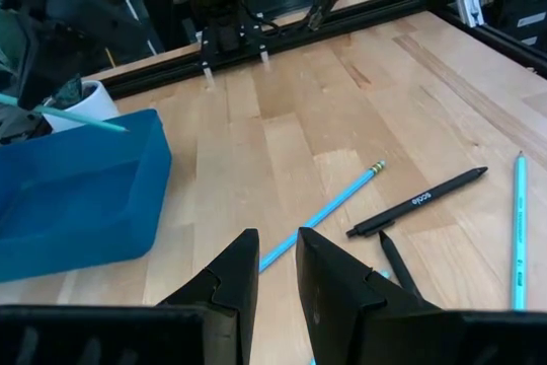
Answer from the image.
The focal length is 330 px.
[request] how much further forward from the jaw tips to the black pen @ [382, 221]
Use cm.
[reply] Estimated 16.1 centimeters.
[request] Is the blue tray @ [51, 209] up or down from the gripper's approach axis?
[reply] It's down.
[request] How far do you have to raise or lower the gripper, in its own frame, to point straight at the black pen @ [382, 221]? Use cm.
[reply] Move 7.1 centimeters down.
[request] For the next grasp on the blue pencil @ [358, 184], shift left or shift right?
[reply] Right, I think.
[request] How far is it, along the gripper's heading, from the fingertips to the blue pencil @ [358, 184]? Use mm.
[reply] Around 211 millimeters forward.
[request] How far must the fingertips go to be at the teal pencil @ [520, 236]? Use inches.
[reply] About 9.5 inches.
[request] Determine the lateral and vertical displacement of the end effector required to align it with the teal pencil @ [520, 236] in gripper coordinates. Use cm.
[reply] Go 19.7 centimeters right and 6.6 centimeters down.
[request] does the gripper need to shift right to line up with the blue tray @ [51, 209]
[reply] no
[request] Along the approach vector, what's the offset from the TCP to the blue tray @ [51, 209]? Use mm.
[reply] The blue tray @ [51, 209]: 293 millimeters.
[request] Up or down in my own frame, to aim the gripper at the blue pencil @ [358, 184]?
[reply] It's down.
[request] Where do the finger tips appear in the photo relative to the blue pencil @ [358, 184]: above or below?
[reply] In the photo, the finger tips are below the blue pencil @ [358, 184].
